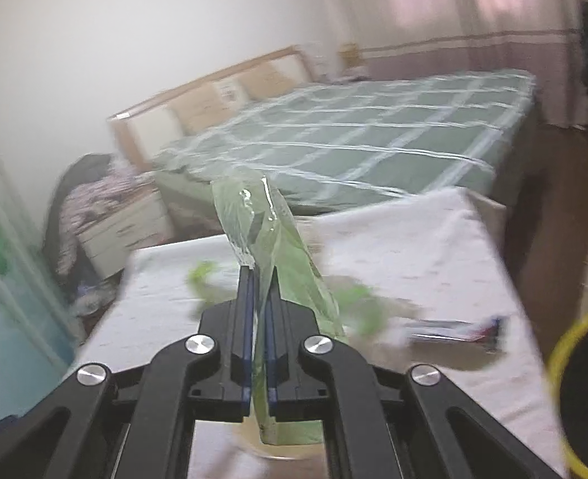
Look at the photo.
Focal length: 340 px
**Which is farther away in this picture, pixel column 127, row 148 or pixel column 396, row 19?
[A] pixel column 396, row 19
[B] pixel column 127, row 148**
[A] pixel column 396, row 19

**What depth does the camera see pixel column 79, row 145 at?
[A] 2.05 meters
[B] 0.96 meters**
[A] 2.05 meters

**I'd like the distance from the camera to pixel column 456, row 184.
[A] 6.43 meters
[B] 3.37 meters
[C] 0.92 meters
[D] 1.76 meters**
[C] 0.92 meters

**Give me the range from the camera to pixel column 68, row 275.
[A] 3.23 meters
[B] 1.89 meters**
[B] 1.89 meters

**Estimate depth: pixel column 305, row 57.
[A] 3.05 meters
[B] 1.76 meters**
[A] 3.05 meters

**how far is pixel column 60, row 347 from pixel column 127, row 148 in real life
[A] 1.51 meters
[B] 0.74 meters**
[A] 1.51 meters

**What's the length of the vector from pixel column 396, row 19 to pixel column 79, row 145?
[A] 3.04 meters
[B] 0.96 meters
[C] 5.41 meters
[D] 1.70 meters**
[A] 3.04 meters

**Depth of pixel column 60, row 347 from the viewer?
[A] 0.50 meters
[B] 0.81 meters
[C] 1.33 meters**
[C] 1.33 meters

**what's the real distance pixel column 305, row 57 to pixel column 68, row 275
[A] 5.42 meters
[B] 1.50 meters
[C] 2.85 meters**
[C] 2.85 meters

